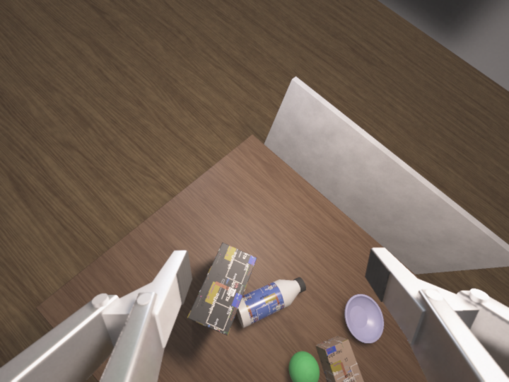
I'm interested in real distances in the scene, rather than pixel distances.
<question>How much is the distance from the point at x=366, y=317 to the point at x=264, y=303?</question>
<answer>26.3 cm</answer>
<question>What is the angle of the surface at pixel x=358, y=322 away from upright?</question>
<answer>89 degrees</answer>
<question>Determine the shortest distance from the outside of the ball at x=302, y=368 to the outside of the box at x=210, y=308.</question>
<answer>15.4 cm</answer>
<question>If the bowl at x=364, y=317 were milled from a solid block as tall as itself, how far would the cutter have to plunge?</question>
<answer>2.1 cm</answer>
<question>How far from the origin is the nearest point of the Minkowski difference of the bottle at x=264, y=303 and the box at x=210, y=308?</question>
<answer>0.9 cm</answer>
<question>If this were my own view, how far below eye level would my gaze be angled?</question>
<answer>63 degrees</answer>
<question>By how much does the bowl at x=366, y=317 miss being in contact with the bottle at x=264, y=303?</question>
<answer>10.0 cm</answer>
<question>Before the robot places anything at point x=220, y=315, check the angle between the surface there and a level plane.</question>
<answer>0 degrees</answer>
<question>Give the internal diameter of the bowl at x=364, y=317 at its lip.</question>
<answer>8.6 cm</answer>
